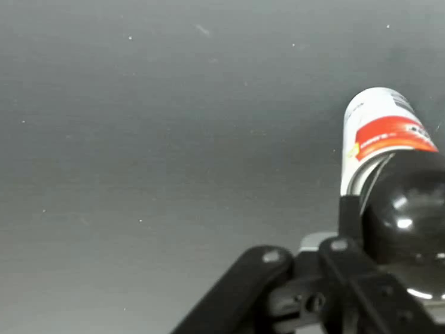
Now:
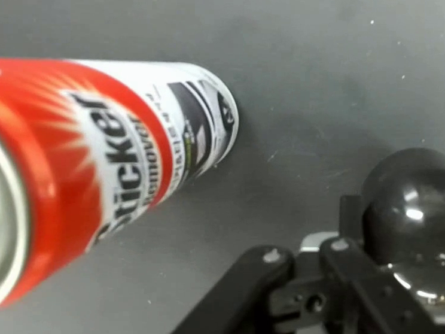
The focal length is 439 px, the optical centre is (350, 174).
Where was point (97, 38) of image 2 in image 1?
[311, 92]
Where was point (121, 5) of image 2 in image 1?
[321, 67]
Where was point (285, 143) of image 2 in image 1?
[444, 115]
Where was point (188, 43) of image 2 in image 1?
[368, 75]
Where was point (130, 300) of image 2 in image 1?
hidden
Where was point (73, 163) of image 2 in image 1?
moved
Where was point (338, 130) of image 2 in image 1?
out of view
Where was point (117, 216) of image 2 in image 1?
moved
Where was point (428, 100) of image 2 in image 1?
out of view
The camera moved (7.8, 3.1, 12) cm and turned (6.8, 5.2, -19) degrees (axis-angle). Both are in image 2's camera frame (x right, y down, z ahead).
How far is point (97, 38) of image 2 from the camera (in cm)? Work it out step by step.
Same point in image 1: (311, 92)
Lens distortion: small
Without the rotation = (311, 92) rotated by (-6.8, -5.2, 19) degrees = (292, 129)
Shift in x = 292 - 97 = 195 px
Pixels from centre = 292 - 350 = -58 px
Depth = (focal length * move right - pixels from centre * move ahead) / shift = (439 * 7.8 - (-58) * 12) / 195 = (3424.2 - (-696)) / 195 = 4120.2 / 195 = 21.1 cm
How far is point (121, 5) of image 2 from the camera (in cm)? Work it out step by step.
Same point in image 1: (321, 67)
Lens distortion: small
Without the rotation = (321, 67) rotated by (-6.8, -5.2, 19) degrees = (310, 109)
Shift in x = 310 - 121 = 189 px
Pixels from centre = 310 - 350 = -40 px
Depth = (focal length * move right - pixels from centre * move ahead) / shift = (439 * 7.8 - (-40) * 12) / 189 = (3424.2 - (-480)) / 189 = 3904.2 / 189 = 20.7 cm
